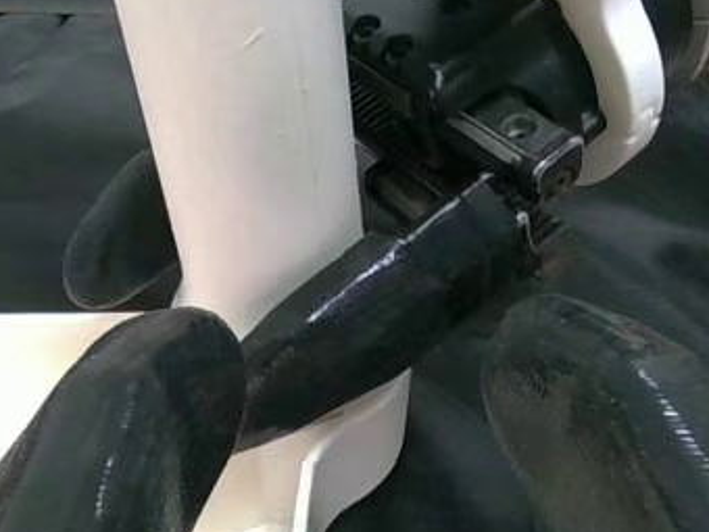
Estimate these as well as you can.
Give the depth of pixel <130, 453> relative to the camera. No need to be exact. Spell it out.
sixty-six millimetres

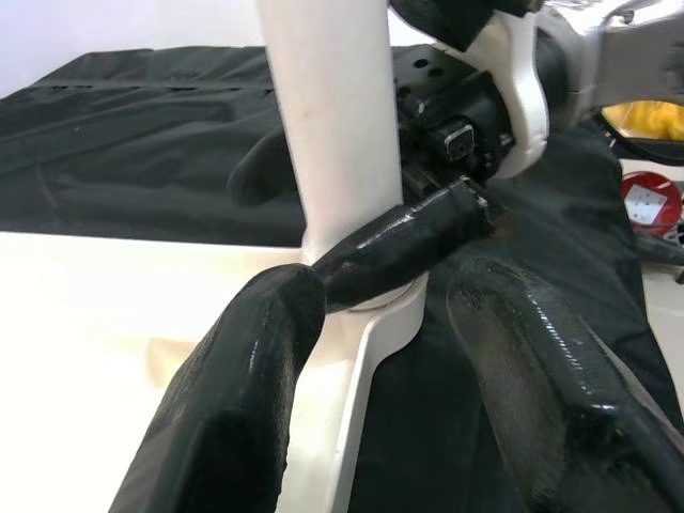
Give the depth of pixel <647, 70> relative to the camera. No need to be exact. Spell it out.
one hundred eighty-one millimetres

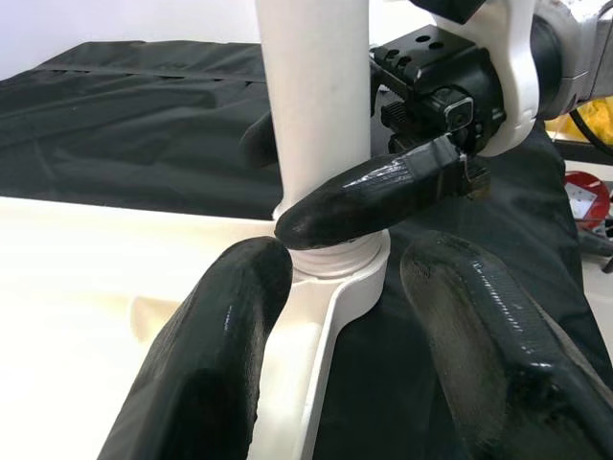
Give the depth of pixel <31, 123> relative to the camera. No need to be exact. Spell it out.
four hundred three millimetres

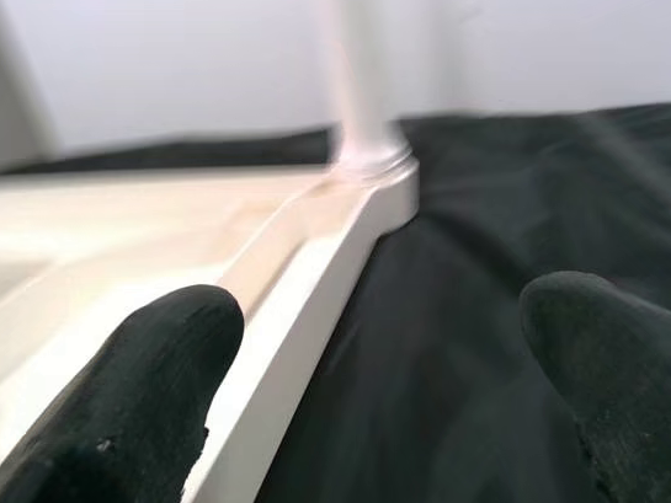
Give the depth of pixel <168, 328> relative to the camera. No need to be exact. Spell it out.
seventy-six millimetres

